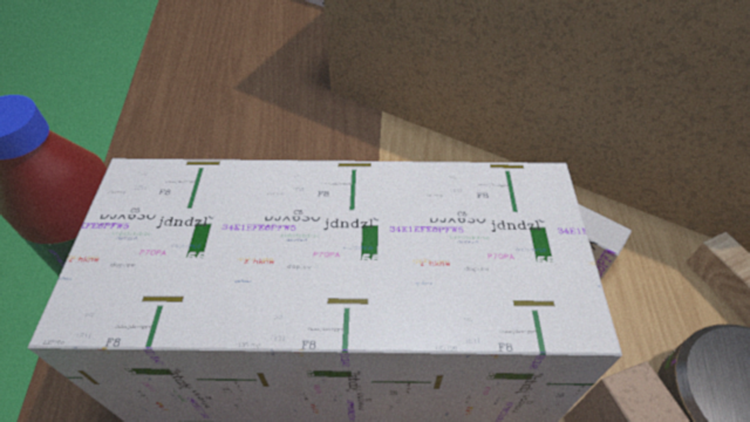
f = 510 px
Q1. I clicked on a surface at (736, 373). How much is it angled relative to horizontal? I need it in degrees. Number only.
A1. 0

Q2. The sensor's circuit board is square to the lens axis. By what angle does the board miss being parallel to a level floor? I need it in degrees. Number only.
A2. 38

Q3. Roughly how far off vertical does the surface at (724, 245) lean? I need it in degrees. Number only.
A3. 90

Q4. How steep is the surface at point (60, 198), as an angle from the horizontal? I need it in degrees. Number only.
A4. 65

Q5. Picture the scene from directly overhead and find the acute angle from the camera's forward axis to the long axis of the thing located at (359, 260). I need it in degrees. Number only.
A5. 89

